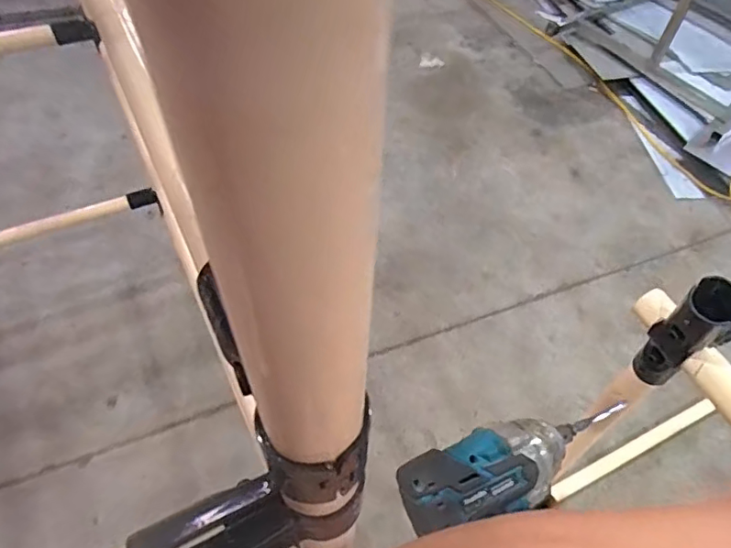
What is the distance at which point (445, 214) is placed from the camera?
1.344 metres

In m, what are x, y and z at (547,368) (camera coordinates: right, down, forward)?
(0.401, 0.209, 1.155)

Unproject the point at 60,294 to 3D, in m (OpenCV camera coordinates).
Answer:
(-0.636, 0.043, 1.171)

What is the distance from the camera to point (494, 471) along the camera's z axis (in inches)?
15.20

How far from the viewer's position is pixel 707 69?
1.776 m

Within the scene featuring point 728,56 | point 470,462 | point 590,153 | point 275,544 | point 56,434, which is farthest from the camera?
point 728,56

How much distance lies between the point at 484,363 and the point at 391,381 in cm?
21.7

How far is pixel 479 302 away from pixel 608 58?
3.631ft

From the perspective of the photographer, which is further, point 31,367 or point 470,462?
point 31,367

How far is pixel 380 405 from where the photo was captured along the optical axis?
1.051 metres

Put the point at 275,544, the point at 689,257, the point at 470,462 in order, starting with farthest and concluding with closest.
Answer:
1. the point at 689,257
2. the point at 470,462
3. the point at 275,544

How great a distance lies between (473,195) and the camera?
1420mm

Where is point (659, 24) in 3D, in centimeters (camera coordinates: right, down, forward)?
(102.9, -87.2, 180.4)

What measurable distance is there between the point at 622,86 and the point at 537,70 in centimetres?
28.1

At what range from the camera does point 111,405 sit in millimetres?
1055

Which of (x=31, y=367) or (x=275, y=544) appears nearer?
(x=275, y=544)

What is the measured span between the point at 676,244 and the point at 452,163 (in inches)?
25.10

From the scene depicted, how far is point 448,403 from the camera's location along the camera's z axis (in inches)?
43.20

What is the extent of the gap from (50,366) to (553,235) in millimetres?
1146

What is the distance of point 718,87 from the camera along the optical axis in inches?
64.83

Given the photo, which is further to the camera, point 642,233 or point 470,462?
point 642,233

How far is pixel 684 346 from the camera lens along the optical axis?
0.369 meters

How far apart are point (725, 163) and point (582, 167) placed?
16.13 inches
